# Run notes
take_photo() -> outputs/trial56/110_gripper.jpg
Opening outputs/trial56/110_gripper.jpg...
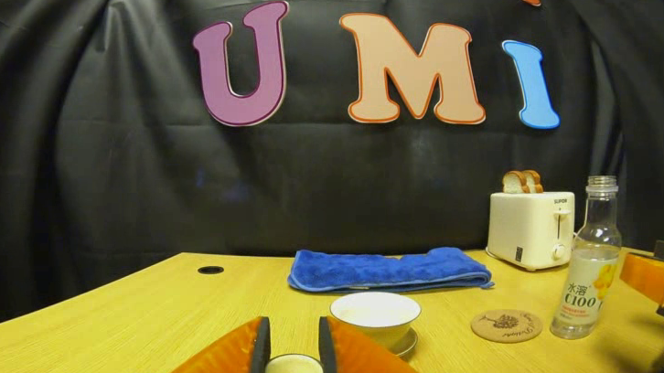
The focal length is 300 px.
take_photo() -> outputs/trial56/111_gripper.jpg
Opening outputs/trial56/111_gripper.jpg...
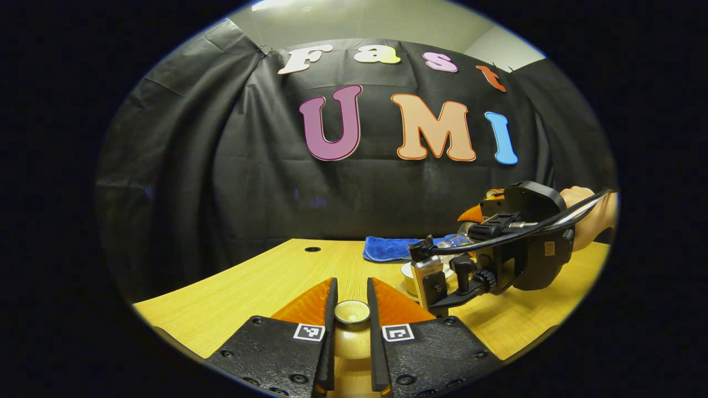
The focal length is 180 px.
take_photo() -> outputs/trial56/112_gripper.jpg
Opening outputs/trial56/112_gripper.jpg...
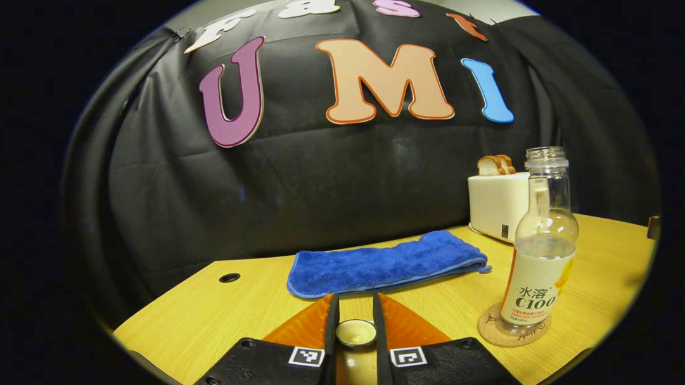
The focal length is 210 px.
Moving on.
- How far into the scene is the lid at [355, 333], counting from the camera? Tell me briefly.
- The lid at [355, 333] sits 8.9 cm from the camera.
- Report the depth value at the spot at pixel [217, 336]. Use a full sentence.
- The range from the camera to the spot at pixel [217, 336] is 16.3 cm.
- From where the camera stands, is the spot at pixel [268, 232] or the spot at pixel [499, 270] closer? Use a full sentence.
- In the depth comparison of the spot at pixel [268, 232] and the spot at pixel [499, 270], the closer one is the spot at pixel [499, 270].
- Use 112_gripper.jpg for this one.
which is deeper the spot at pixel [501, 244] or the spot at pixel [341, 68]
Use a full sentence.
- Given the spot at pixel [501, 244] and the spot at pixel [341, 68], the farther one from the lens is the spot at pixel [341, 68].
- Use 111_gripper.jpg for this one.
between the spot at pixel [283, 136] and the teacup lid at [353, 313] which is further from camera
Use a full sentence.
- Between the spot at pixel [283, 136] and the teacup lid at [353, 313], the more distant from the lens is the spot at pixel [283, 136].
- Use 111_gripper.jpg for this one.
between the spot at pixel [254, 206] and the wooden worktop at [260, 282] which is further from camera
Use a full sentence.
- Of the spot at pixel [254, 206] and the wooden worktop at [260, 282], the more distant from the viewpoint is the spot at pixel [254, 206].
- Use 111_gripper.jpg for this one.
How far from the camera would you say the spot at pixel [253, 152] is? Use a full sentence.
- The z-distance from the camera to the spot at pixel [253, 152] is 59.0 cm.
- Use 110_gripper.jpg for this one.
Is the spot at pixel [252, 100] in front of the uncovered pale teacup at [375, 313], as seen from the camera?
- Nope.
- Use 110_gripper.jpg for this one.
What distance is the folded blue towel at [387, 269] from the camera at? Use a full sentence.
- Looking through the camera, the folded blue towel at [387, 269] is about 44.4 cm away.
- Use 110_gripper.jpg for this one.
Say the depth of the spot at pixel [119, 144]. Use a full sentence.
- The z-distance from the camera to the spot at pixel [119, 144] is 56.2 cm.
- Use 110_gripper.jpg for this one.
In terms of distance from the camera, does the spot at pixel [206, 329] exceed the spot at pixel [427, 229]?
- Nope.
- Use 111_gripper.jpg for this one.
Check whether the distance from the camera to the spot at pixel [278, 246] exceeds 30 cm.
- Yep.
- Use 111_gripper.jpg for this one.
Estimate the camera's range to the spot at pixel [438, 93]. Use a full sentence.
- In camera coordinates, the spot at pixel [438, 93] has a depth of 56.9 cm.
